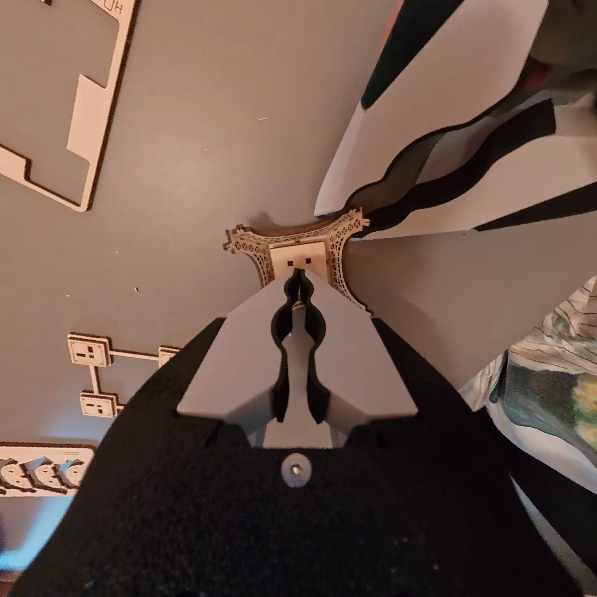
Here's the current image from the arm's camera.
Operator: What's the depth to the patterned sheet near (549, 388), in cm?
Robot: Roughly 21.0 centimeters from the viewpoint.
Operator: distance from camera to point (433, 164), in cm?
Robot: 13.4 centimeters.
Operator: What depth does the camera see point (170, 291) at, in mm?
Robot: Maybe 166 millimeters.
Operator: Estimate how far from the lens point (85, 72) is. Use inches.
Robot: It's roughly 4.4 inches from the lens.
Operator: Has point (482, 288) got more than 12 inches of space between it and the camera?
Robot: Nope.
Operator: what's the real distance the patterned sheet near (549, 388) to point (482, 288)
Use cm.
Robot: About 11.8 centimeters, straight-line.
